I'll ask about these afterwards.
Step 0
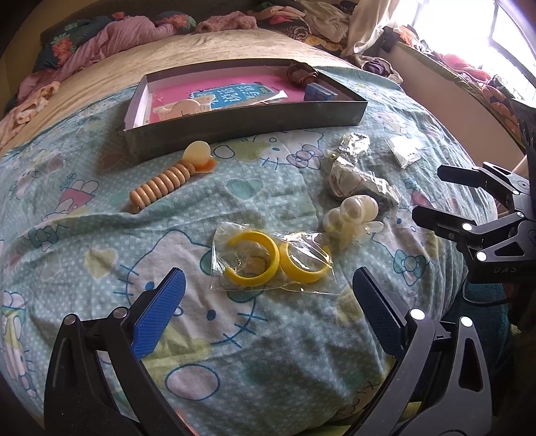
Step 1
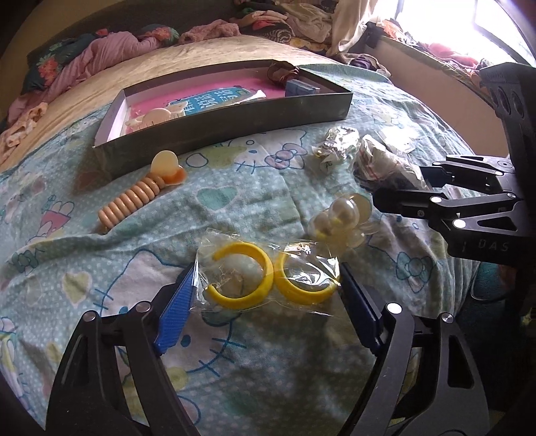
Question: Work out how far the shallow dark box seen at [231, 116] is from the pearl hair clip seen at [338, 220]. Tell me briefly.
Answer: Around 0.133 m, point to point.

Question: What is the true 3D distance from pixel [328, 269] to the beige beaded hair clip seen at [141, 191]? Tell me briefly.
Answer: Close to 0.137 m.

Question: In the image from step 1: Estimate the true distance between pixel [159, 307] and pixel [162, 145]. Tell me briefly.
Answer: Roughly 0.144 m in a straight line.

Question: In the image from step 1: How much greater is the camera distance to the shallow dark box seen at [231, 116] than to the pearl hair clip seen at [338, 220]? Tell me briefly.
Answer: Approximately 0.057 m.

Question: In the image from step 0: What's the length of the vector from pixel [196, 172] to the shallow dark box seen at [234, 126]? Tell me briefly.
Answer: I get 0.063 m.

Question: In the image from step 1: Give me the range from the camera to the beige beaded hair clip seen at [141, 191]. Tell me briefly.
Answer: About 0.130 m from the camera.

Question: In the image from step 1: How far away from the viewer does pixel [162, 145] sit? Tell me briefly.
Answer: I'd estimate 0.162 m.

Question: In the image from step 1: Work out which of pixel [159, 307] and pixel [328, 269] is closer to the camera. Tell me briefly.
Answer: The nearer one is pixel [159, 307].

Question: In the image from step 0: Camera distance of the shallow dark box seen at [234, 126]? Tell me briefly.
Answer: It's roughly 0.193 m from the lens.

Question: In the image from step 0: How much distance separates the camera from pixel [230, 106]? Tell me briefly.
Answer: Approximately 0.247 m.

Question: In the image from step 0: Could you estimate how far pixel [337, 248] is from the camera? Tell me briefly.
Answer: 0.151 m or so.

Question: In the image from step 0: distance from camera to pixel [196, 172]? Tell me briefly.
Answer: That's 0.168 m.

